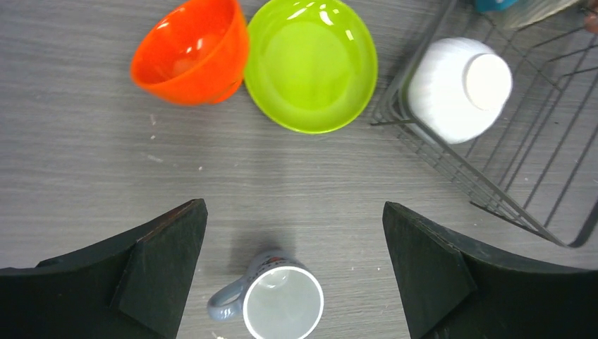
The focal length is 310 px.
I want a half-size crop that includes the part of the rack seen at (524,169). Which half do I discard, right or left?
left

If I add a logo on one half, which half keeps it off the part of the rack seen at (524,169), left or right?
left

